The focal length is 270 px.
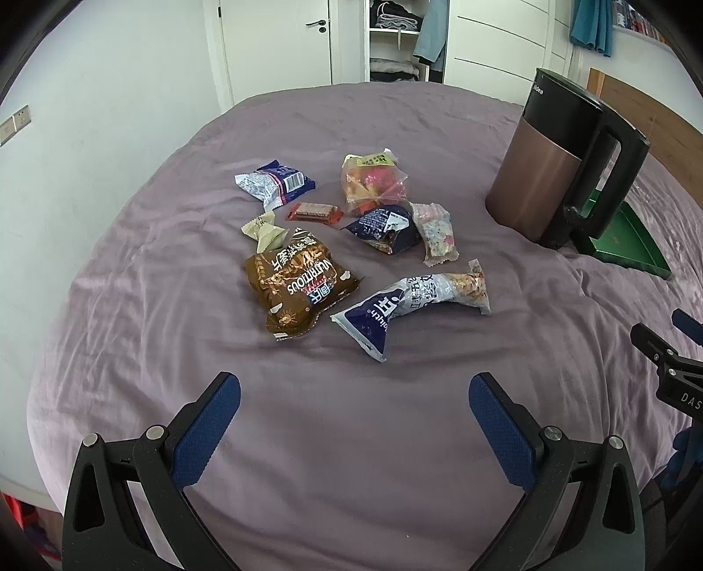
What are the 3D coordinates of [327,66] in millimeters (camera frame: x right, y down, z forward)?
(-207, -1754, 1517)

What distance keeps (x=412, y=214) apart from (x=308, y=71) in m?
2.108

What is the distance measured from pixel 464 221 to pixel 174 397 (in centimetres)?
38.3

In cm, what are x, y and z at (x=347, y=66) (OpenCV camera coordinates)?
(-5.6, -173.1, 151.0)

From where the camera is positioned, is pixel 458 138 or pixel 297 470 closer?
pixel 297 470

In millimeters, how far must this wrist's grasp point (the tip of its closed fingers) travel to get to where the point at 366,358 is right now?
86

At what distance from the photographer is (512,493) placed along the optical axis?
0.453 ft

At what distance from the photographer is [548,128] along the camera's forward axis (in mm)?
208

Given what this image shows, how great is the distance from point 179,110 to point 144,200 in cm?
140.4

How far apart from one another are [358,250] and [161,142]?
1576 millimetres

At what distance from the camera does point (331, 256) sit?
26.0cm

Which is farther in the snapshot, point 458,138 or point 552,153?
point 458,138

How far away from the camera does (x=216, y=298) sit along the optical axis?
0.827 ft

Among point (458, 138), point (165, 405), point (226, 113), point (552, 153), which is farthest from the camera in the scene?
point (226, 113)

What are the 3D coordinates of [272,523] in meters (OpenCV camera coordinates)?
(-0.057, 0.158, 0.132)

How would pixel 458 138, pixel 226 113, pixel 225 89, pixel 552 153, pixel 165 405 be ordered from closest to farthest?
pixel 165 405
pixel 552 153
pixel 458 138
pixel 226 113
pixel 225 89

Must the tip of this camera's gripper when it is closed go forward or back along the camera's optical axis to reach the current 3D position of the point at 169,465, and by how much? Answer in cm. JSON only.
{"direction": "back", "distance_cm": 8.0}

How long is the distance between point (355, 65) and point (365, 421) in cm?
224.6

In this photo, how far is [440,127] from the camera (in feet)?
1.808

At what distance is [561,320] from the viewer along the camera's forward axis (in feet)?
0.772

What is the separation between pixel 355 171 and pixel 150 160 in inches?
55.91

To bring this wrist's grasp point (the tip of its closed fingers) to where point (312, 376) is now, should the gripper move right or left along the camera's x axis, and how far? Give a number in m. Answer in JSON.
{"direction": "left", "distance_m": 0.033}

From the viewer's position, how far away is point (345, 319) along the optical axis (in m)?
0.198

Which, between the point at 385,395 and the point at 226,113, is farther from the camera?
the point at 226,113

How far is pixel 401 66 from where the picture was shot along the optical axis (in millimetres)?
1236

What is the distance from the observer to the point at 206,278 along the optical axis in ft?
0.881

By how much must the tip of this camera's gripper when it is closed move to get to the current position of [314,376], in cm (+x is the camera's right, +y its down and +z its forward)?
(-3.1, 2.8, 7.5)
